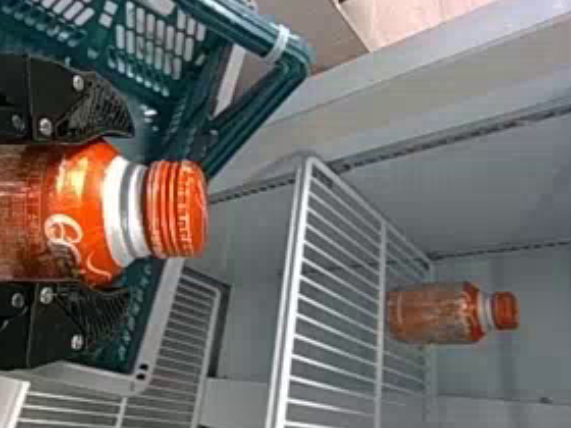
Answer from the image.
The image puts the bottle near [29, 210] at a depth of six inches.
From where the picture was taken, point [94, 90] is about six inches away.
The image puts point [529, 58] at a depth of twelve inches.
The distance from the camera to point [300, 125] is sixteen inches.
